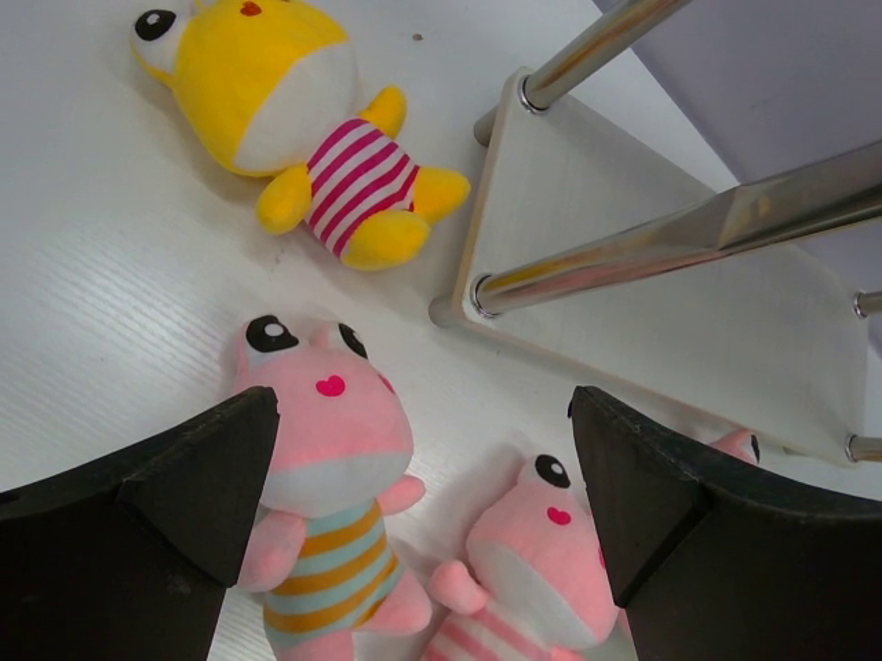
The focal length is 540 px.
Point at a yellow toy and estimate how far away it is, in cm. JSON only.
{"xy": [262, 72], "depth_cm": 28.4}
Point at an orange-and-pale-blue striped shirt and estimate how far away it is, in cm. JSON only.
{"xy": [347, 570], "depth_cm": 28.8}
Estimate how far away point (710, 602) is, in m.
0.075
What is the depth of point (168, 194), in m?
0.327
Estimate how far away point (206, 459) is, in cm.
10.7
